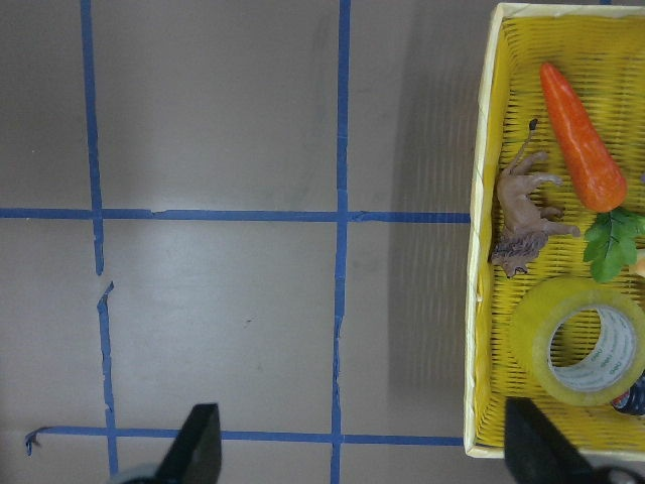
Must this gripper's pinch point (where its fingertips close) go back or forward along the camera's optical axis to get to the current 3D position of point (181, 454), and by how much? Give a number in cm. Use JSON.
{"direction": "back", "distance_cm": 4.5}

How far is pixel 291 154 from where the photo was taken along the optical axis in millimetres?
450

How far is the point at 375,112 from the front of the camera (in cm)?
44.0

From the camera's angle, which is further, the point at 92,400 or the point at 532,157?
the point at 92,400

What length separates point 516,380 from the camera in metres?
0.468

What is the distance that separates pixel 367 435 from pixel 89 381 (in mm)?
301

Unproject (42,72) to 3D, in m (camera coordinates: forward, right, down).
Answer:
(0.444, -0.268, -0.164)

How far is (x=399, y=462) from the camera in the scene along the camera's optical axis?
19.73 inches

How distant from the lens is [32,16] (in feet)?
1.428

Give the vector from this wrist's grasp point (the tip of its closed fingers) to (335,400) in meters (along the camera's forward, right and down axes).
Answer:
(0.331, 0.000, 0.107)

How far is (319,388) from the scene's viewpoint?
19.28 inches

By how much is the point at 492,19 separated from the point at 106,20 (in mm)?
343

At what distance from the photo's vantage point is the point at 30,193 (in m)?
0.464

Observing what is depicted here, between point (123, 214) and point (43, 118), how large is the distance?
117 mm

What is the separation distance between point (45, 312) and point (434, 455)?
0.436 meters

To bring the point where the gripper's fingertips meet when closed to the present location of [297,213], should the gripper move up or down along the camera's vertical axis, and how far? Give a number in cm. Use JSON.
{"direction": "up", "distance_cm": 8.8}

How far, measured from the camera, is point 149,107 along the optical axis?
1.464ft

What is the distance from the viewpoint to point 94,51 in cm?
43.9

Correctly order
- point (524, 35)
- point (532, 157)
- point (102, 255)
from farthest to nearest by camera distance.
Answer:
point (102, 255) > point (532, 157) > point (524, 35)

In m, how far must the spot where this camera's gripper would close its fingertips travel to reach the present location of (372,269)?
0.310

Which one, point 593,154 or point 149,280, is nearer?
point 593,154

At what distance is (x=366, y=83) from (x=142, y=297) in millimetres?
307

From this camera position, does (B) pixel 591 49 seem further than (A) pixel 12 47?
No

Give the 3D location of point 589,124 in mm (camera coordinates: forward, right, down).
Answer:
(407, 231, -104)

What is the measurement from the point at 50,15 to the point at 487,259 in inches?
18.19

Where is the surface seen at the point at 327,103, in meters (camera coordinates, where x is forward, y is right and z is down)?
(0.440, 0.003, -0.132)

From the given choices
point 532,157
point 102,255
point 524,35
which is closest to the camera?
point 524,35
